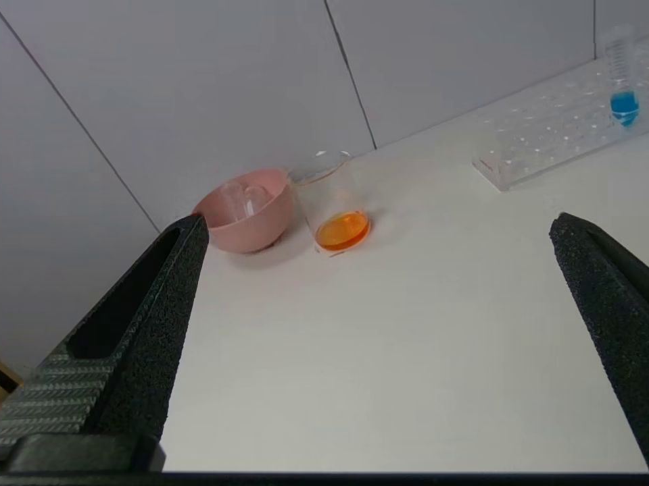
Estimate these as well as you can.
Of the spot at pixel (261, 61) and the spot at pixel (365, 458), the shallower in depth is the spot at pixel (365, 458).
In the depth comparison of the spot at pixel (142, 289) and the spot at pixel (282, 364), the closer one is the spot at pixel (142, 289).
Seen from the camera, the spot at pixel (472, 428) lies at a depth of 31.2 centimeters.
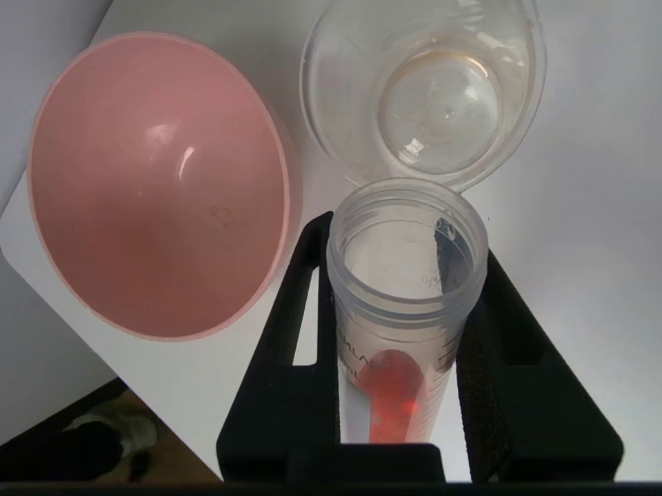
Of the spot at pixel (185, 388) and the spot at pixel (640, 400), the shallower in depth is the spot at pixel (640, 400).
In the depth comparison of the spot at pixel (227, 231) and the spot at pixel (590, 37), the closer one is the spot at pixel (590, 37).
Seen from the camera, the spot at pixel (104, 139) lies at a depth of 25.9 centimeters.
